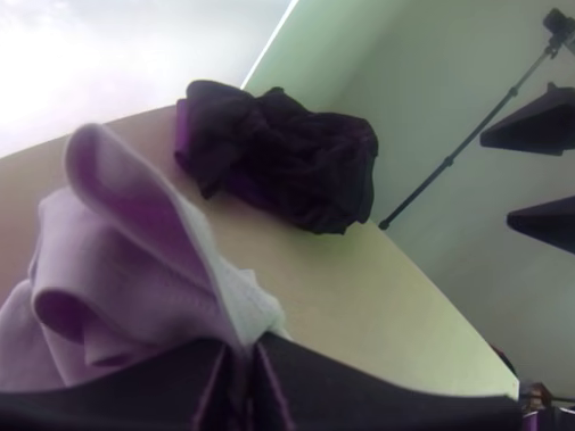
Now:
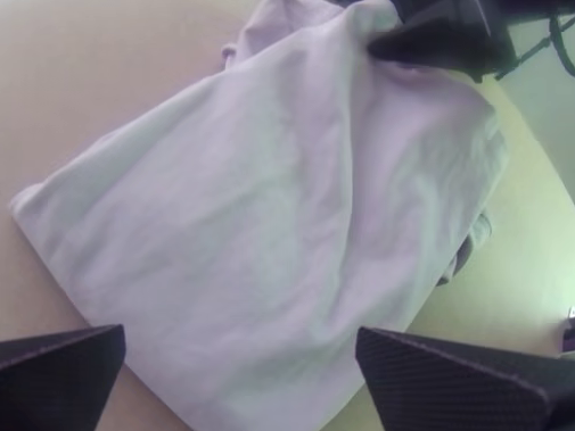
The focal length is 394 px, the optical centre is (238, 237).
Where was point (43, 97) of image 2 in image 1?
out of view
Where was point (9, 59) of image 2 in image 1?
out of view
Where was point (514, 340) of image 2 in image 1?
out of view
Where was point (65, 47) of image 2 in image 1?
out of view
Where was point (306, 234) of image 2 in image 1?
out of view
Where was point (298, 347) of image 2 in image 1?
out of view
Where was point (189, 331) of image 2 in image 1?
out of view
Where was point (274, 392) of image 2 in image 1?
out of view
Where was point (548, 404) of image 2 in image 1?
on the gripper
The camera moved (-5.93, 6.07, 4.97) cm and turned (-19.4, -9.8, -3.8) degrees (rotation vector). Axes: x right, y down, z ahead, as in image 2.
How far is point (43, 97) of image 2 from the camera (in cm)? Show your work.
Same point in image 1: out of view, so can't triangulate
Estimated depth ≈ 22.5 cm
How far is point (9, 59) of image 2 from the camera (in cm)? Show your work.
Same point in image 1: out of view, so can't triangulate
Estimated depth ≈ 22.3 cm
